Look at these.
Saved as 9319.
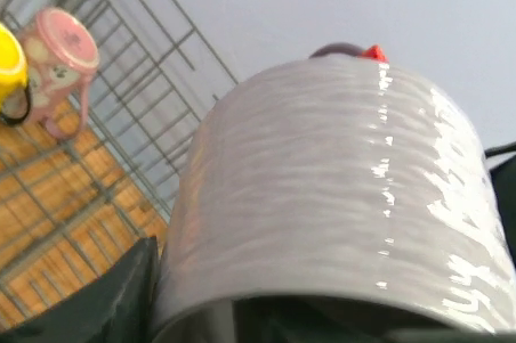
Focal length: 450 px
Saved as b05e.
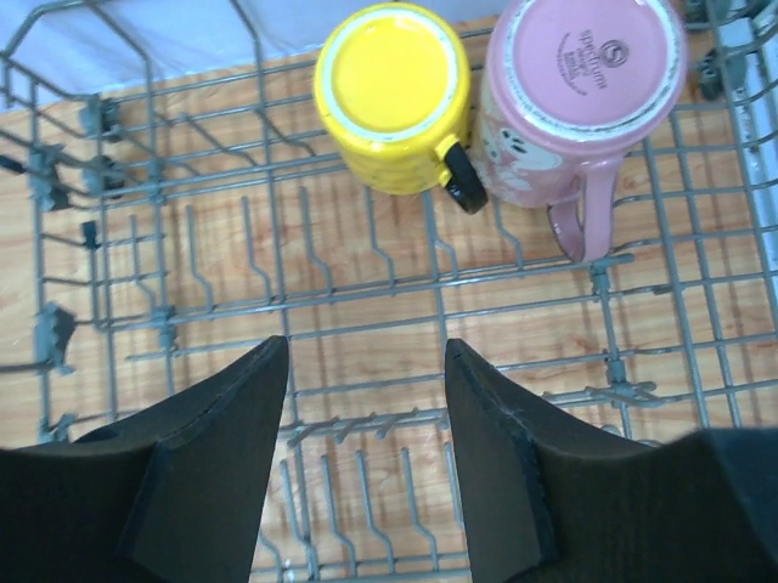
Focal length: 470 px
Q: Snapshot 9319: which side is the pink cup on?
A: left
